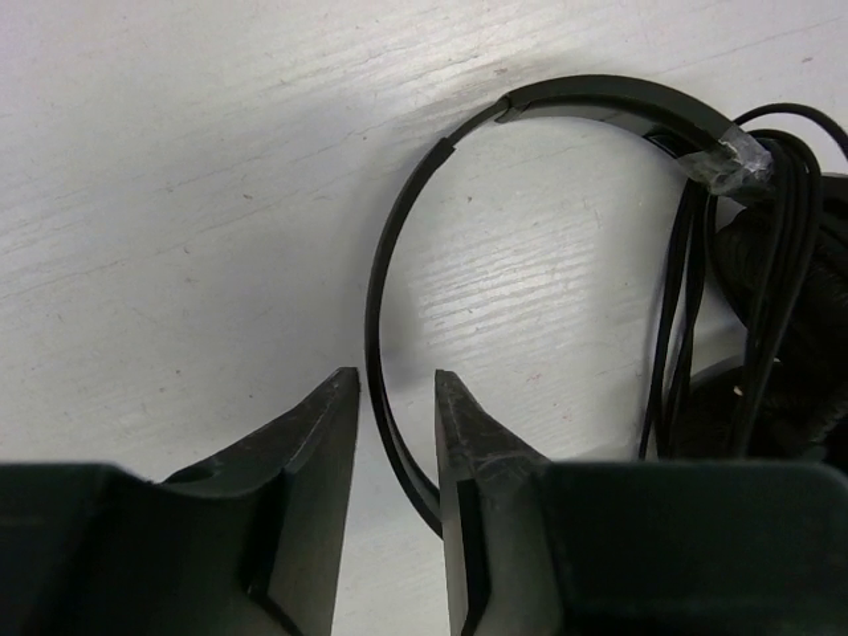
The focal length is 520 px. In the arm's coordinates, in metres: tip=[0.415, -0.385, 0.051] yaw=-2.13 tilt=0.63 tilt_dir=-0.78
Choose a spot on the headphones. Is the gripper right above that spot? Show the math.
Headphones: pixel (775, 264)
Where the gripper would land: (386, 351)
Gap right in the picture: about 0.099 m
Gap up in the picture: about 0.035 m
Picture right, in the arm's axes = (cos(yaw), sin(yaw)) = (cos(-2.13), sin(-2.13)) = (-0.531, -0.848)
Picture up, in the arm's axes = (-sin(yaw), cos(yaw)) = (0.848, -0.531)
Move = gap right * picture right + gap up * picture up = 0.099 * (-0.531, -0.848) + 0.035 * (0.848, -0.531) = (-0.023, -0.103) m
New position = tip + move = (0.415, -0.385) + (-0.023, -0.103) = (0.392, -0.488) m
Length of the move = sqrt((-0.023)^2 + (-0.103)^2) = 0.106 m
Lined up (within 0.02 m)? 0.106 >= 0.02, so no
